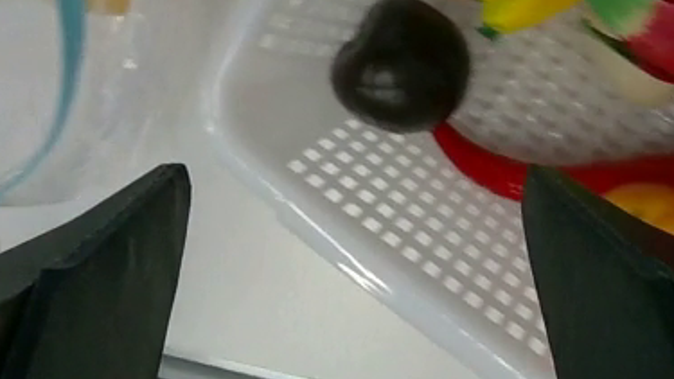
Prompt: Are my jaws positioned on the right of the dark brown fruit near (399, 63)? (Y/N)
Response: N.

Prompt: Looking at this image, if the gripper moves 30 cm forward, will the fingertips stop short of the dark brown fruit near (399, 63)? (Y/N)
Response: N.

Prompt: Image-space vertical direction needed to move the white perforated tray near (319, 175) onto the dark brown fruit near (399, 63): up or down?
Response: Up.

Prompt: Is the gripper to the right or left of the white perforated tray near (319, 175) in the image?
Response: Right.

